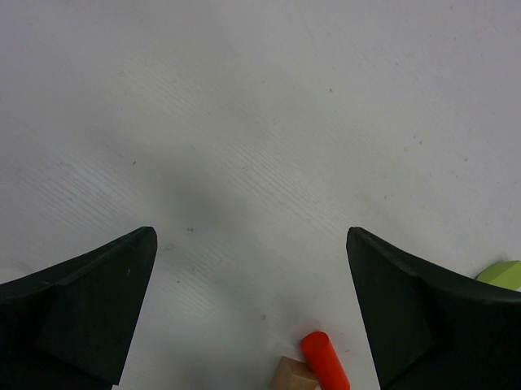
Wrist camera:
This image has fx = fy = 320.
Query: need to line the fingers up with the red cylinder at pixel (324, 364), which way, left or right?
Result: right
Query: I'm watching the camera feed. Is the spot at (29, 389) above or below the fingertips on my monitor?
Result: below
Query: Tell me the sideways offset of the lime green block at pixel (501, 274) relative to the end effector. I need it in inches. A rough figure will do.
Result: right by 9 in
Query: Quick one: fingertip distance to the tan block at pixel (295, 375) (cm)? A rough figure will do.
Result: about 15 cm
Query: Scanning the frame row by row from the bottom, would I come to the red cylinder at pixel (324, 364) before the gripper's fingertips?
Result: yes
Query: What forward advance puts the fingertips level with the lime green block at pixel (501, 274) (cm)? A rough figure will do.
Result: about 6 cm
